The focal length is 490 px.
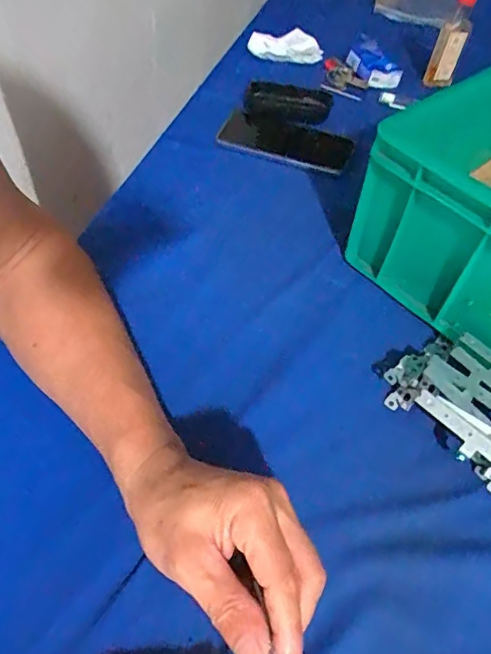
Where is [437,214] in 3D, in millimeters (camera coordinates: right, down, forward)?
(150, -88, 384)

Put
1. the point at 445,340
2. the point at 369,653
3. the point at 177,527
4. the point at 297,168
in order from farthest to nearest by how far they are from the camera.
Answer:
the point at 297,168
the point at 445,340
the point at 369,653
the point at 177,527

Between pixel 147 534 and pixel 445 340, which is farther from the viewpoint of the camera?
pixel 445 340

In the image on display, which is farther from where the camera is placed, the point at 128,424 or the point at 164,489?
the point at 128,424

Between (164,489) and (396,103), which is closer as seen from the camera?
(164,489)

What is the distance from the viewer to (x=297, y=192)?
0.542m

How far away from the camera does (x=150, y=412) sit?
328mm

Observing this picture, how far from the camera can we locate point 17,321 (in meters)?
0.365

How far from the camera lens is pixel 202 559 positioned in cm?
25.5

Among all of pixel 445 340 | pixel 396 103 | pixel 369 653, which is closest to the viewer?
pixel 369 653

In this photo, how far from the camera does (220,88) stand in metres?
0.651

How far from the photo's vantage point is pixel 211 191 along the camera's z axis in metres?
0.579

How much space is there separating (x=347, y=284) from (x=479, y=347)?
13.7 cm

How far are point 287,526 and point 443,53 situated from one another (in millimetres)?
633

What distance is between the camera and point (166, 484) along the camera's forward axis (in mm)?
282

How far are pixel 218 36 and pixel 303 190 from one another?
2.176 feet

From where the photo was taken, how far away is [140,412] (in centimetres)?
32.1

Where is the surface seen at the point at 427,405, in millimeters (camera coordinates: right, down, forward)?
(137, 59, 370)

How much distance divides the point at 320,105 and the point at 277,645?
1.885 feet

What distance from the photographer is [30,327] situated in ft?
1.175

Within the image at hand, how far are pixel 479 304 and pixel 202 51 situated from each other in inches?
34.78

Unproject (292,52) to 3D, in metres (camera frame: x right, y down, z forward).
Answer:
(0.064, -0.374, 0.670)

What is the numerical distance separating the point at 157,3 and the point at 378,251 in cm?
82.4
